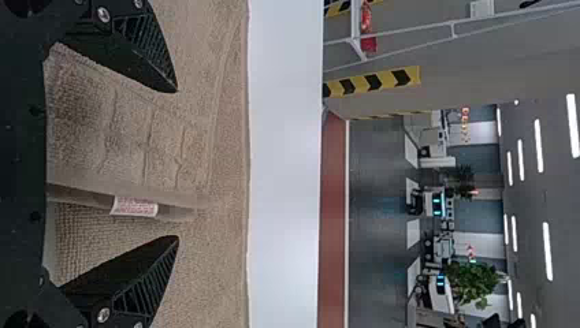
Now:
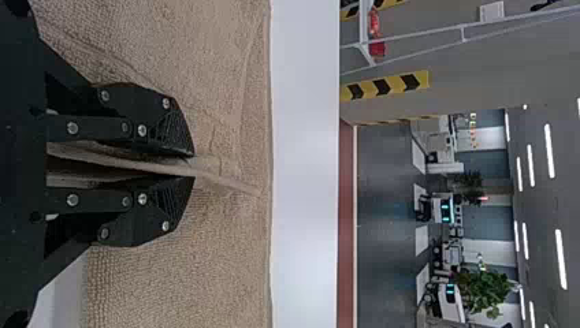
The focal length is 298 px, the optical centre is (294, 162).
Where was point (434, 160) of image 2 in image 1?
[426, 154]
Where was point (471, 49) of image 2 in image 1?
[461, 45]
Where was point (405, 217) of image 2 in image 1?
[397, 211]
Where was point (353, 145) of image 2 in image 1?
[345, 140]
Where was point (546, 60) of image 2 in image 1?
[533, 57]
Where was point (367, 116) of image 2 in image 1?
[359, 111]
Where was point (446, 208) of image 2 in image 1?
[438, 202]
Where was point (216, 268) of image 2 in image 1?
[190, 265]
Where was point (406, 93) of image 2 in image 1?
[398, 89]
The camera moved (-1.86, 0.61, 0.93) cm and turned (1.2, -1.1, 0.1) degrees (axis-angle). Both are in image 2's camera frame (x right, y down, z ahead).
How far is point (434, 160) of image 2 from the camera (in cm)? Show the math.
Same point in image 1: (426, 154)
Lens distortion: small
With the camera's turn undone = (426, 154) rotated by (-1.2, 1.1, -0.1) degrees = (433, 160)
Shift in x = 433 - 434 = -1 px, too small to triangulate
Estimated depth ≈ 839.4 cm
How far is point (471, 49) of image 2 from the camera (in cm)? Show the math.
Same point in image 1: (461, 45)
Lens distortion: small
With the camera's turn undone = (461, 45) rotated by (-1.2, 1.1, -0.1) degrees = (467, 51)
Shift in x = 467 - 471 = -4 px, too small to triangulate
Estimated depth ≈ 178.2 cm
